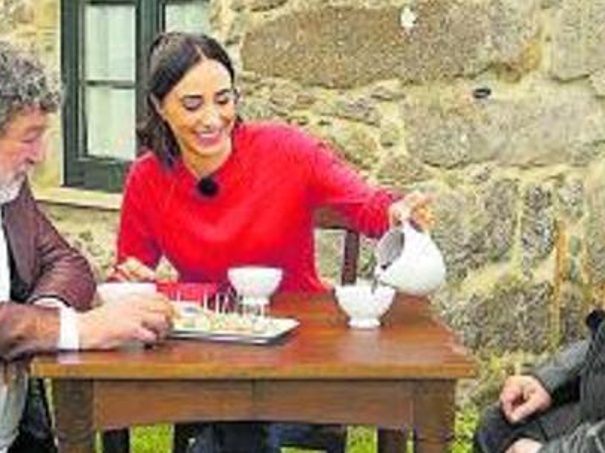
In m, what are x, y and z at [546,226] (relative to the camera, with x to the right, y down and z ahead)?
(0.90, 0.00, 5.21)

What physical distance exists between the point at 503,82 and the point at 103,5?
2224mm

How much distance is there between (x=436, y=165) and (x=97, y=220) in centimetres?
187

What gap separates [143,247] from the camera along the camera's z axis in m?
3.39

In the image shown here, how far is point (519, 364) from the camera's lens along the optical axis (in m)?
5.21

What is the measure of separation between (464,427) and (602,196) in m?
1.05

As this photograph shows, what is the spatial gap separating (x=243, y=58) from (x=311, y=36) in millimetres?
374

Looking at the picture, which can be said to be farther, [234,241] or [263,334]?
[234,241]

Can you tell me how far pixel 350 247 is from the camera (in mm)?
3781

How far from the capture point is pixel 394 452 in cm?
321

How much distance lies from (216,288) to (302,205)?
34 centimetres

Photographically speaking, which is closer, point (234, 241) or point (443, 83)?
point (234, 241)

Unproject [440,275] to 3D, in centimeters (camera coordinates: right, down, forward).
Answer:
(27, 10, 280)

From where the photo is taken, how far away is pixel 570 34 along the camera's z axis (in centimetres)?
513

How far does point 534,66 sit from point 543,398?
7.49 ft

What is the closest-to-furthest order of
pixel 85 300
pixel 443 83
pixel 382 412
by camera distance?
pixel 382 412
pixel 85 300
pixel 443 83

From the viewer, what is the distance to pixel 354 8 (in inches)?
198

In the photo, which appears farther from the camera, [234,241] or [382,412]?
[234,241]

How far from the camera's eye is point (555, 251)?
5.23 m

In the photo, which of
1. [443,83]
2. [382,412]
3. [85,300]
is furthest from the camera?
[443,83]

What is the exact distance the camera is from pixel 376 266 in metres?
2.92

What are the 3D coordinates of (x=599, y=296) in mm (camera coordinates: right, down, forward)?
(1138, 268, 5411)

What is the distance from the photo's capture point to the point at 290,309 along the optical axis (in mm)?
3015
